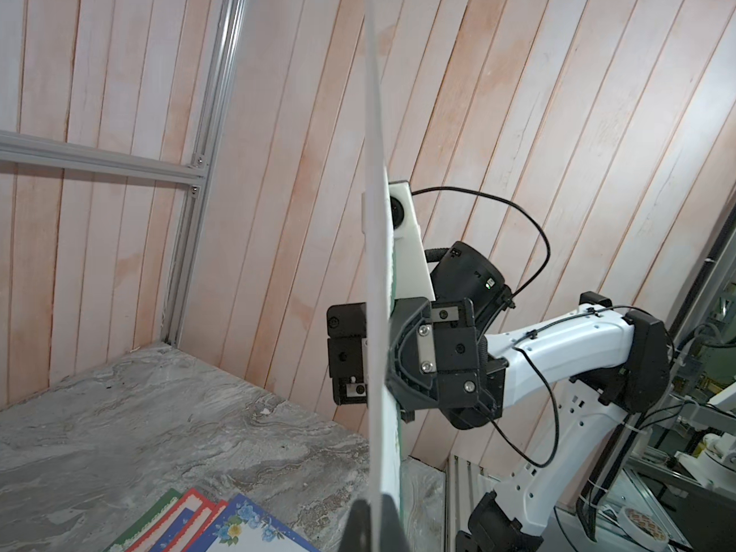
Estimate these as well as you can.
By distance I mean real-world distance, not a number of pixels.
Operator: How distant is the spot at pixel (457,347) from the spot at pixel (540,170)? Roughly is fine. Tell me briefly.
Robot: They're about 590 millimeters apart.
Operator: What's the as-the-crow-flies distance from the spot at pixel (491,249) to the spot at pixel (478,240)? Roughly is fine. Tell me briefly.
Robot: The distance is about 30 millimeters.
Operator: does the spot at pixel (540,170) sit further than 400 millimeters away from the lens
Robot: Yes.
